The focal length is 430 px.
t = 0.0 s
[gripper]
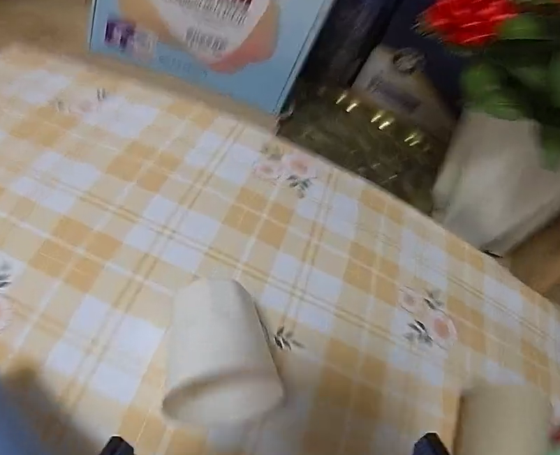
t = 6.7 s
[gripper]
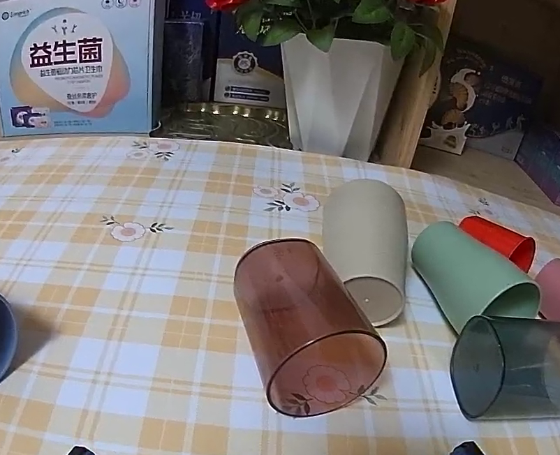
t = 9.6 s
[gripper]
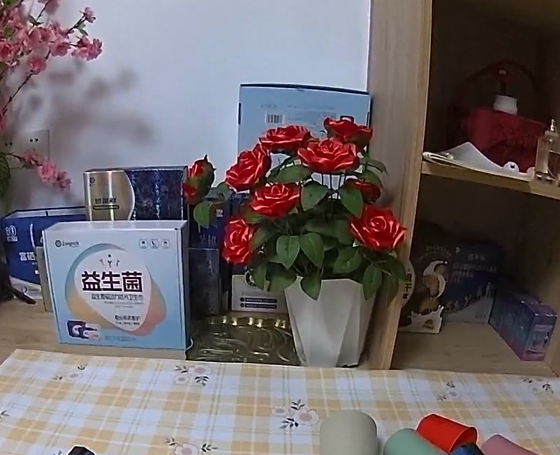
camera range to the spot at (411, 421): 55.7 centimeters
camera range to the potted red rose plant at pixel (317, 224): 59.5 centimeters
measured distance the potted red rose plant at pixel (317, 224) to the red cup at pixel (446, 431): 32.4 centimeters
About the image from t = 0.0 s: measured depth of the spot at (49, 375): 21.0 centimeters
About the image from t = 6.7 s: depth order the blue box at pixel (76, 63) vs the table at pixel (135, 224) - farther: The blue box
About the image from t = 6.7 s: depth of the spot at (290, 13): 45.4 centimeters
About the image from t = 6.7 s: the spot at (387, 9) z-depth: 42.8 centimeters
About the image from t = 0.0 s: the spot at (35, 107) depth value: 35.3 centimeters
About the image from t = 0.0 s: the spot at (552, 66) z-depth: 24.8 centimeters
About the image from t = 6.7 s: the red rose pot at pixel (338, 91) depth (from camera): 52.8 centimeters
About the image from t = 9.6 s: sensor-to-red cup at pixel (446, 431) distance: 45.9 centimeters
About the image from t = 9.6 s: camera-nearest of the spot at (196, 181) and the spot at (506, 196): The spot at (196, 181)
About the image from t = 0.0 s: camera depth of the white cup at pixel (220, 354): 19.5 centimeters
